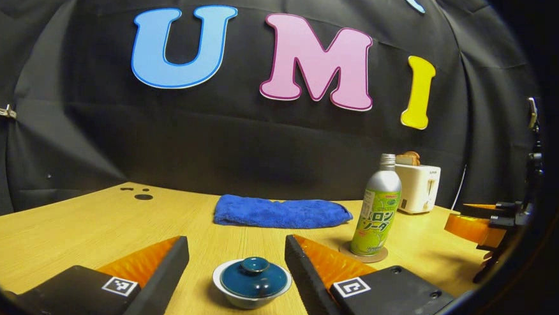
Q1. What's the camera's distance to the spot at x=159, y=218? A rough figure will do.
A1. 35 cm.

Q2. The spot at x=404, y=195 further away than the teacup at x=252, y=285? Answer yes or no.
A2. Yes.

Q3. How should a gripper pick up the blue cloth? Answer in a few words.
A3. Pinch a fold and lift gently.

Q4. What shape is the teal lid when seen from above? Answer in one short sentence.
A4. The teal lid is round, with a small knob in the middle.

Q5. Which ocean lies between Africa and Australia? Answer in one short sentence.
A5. The Indian Ocean lies between Africa and Australia.

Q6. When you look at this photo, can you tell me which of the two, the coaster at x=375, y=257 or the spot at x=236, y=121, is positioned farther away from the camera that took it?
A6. The spot at x=236, y=121.

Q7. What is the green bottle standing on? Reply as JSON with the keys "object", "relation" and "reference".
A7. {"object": "green bottle", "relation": "on", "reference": "round brown coaster"}

